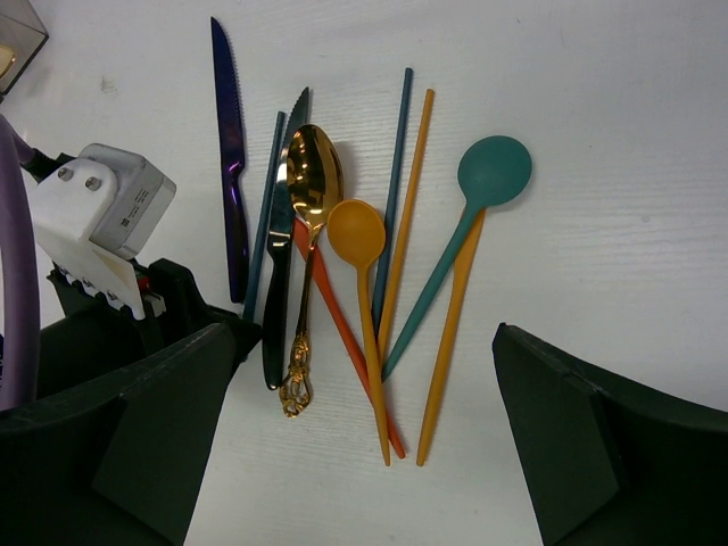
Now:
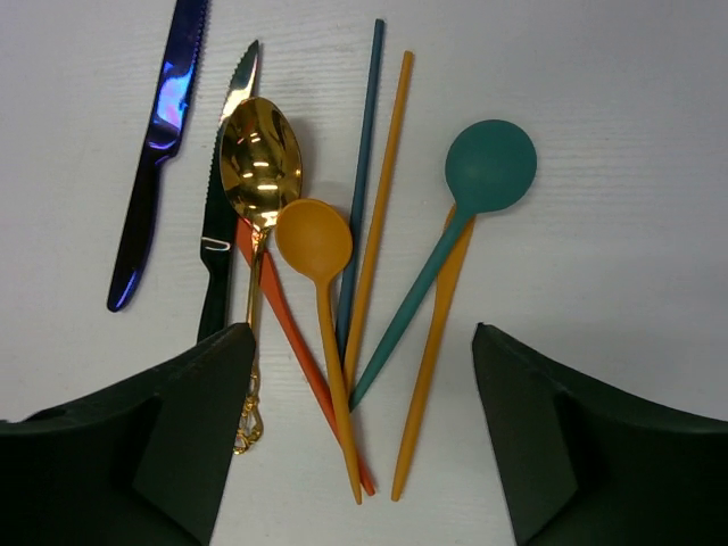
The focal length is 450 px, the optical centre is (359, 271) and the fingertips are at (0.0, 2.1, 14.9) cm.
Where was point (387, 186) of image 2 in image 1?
[414, 191]
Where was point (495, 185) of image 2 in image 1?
[499, 187]
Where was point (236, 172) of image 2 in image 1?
[294, 182]
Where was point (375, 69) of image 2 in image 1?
[405, 104]
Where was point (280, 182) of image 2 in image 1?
[328, 190]
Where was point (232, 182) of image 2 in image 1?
[292, 190]
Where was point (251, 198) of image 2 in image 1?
[307, 202]
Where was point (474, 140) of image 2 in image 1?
[481, 152]
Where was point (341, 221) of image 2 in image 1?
[378, 218]
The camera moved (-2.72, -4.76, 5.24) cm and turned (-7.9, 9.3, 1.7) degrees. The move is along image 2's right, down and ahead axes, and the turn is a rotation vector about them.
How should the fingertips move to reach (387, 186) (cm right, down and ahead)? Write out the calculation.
Same point in image 1: (414, 191)
Lens distortion: small
With the camera's turn undone = (414, 191) rotated by (7.9, -9.3, -1.7) degrees = (338, 125)
Parallax in y = 125 - 186 = -61 px
Pixels from centre = 125 - 271 = -146 px
Depth = (focal length × move down - pixels from centre × move ahead) / parallax = (450 × (-4.76) - (-146) × 5.24) / (-61) = (-2142 - (-765.04)) / (-61) = -1376.96 / (-61) = 22.6 cm
Right of the camera = (x - centre x) × depth / focal length = (387 - 359) × 22.6 / 450 = 1.4 cm
Down from the camera = (y - centre y) × depth / focal length = (186 - 271) × 22.6 / 450 = -4.3 cm
From the fingertips = (right, down, depth) - fingertips = (1.4, -4.3, 22.6) - (0.0, 2.1, 14.9) = (1.4, -6.4, 7.7) cm
Between the fingers? no
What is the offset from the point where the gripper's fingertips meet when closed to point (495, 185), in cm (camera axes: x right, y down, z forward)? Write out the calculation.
Same point in image 1: (499, 187)
Lens distortion: small
With the camera's turn undone = (499, 187) rotated by (7.9, -9.3, -1.7) degrees = (422, 122)
Parallax in x = 422 - 495 = -73 px
Pixels from centre = 422 - 359 = 63 px
Depth = (focal length × move right - pixels from centre × move ahead) / parallax = (450 × (-2.72) - 63 × 5.24) / (-73) = (-1224 - 330.12) / (-73) = -1554.12 / (-73) = 21.3 cm
Right of the camera = (x - centre x) × depth / focal length = (495 - 359) × 21.3 / 450 = 6.4 cm
Down from the camera = (y - centre y) × depth / focal length = (185 - 271) × 21.3 / 450 = -4.1 cm
From the fingertips = (right, down, depth) - fingertips = (6.4, -4.1, 21.3) - (0.0, 2.1, 14.9) = (6.4, -6.2, 6.4) cm
Between the fingers? no
